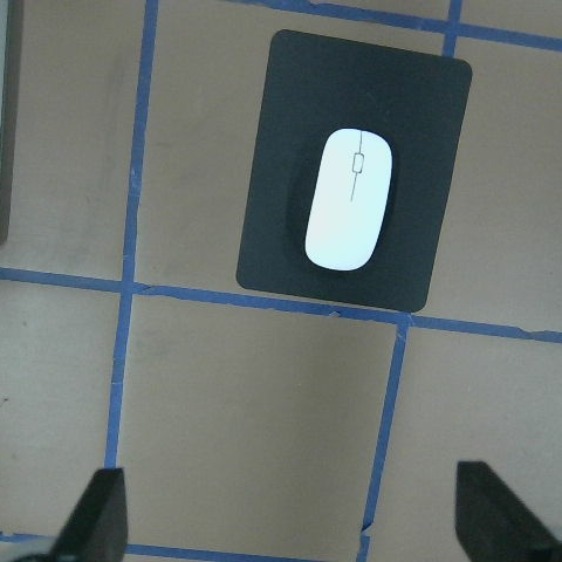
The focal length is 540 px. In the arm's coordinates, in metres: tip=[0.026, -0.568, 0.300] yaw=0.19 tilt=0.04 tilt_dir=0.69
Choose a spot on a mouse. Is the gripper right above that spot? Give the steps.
Mouse: pixel (350, 199)
Spot straight below the gripper: (249, 316)
Offset right in the image: about 0.081 m
Offset up in the image: about 0.095 m
Image right, in the arm's axes = (cos(yaw), sin(yaw)) = (cos(0.19), sin(0.19)) = (0.982, 0.189)
Image up, in the arm's axes = (-sin(yaw), cos(yaw)) = (-0.189, 0.982)
Move = offset right * image right + offset up * image up = 0.081 * (0.982, 0.189) + 0.095 * (-0.189, 0.982) = (0.062, 0.109) m
Goal = tip + move = (0.026, -0.568) + (0.062, 0.109) = (0.088, -0.459) m
Distance to move = sqrt(0.062^2 + 0.109^2) = 0.125 m
Lined up (within 0.02 m)? 0.125 >= 0.02, so no
